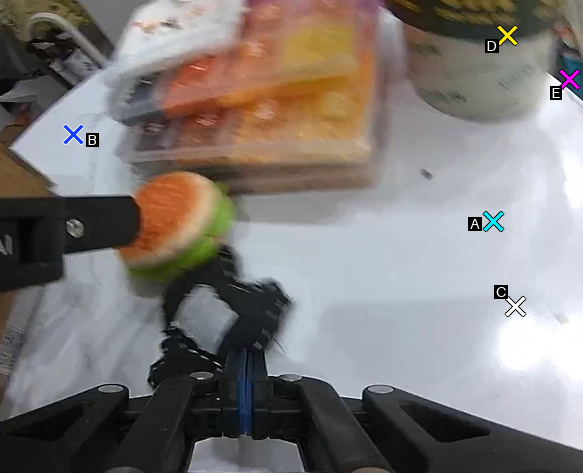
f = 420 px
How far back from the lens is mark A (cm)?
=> 17.1 cm.
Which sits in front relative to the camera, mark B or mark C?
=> Mark C.
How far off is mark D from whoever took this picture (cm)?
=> 14.5 cm.
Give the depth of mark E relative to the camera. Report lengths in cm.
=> 78.6 cm.
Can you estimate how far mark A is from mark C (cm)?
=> 3.9 cm.
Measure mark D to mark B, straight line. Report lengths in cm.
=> 31.7 cm.
